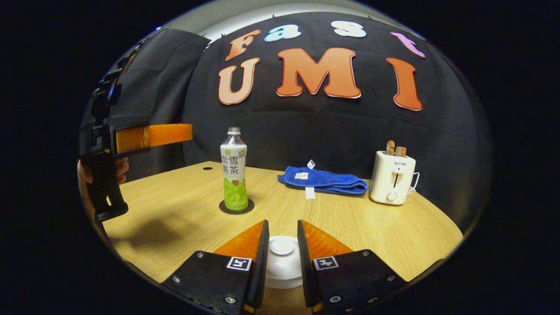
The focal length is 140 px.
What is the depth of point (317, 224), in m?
0.263
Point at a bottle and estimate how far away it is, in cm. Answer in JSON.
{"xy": [232, 148], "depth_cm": 26.5}
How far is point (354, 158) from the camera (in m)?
0.527
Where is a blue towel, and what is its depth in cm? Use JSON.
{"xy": [341, 184], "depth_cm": 42.6}
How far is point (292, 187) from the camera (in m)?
0.477
